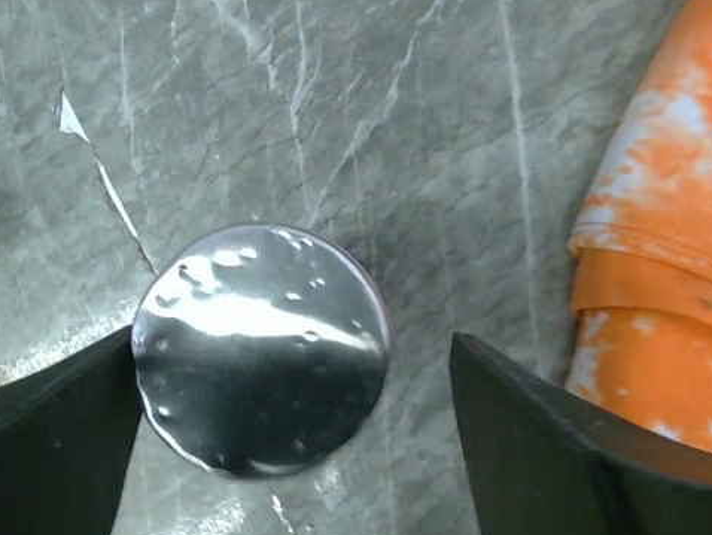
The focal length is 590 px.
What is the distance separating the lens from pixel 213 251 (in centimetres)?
12.4

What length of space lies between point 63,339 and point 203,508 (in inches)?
4.09

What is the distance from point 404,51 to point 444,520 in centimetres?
22.4

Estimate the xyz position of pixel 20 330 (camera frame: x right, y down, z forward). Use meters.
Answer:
(-0.158, 0.029, 0.264)

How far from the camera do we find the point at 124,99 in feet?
0.884

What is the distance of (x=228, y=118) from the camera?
0.273m

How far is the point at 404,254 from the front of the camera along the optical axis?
0.278 meters

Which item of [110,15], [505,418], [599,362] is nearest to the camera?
[505,418]

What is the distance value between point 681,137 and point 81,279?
27.1 centimetres

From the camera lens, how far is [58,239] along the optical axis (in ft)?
0.874

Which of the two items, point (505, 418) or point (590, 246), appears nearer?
point (505, 418)

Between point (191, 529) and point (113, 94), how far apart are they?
20.9 centimetres

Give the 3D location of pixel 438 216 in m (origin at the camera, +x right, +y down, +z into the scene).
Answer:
(0.039, -0.024, 0.280)

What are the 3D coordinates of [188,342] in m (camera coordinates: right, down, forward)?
(-0.036, 0.016, 0.122)

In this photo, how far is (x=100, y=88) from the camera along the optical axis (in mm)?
269

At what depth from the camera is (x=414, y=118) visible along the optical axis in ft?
0.918

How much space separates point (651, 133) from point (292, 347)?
0.200m

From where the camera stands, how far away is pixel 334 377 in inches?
4.89

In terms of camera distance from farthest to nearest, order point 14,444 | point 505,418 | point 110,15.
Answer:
1. point 110,15
2. point 505,418
3. point 14,444

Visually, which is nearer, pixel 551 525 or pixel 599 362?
pixel 551 525

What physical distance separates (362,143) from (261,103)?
52mm

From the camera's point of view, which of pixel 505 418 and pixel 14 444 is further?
pixel 505 418

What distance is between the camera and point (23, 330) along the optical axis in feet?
0.868
